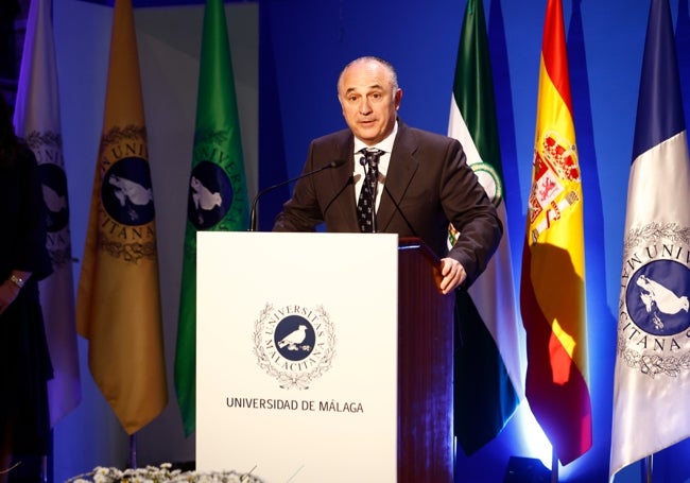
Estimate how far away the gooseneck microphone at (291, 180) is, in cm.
440.4
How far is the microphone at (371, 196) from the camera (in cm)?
537.9
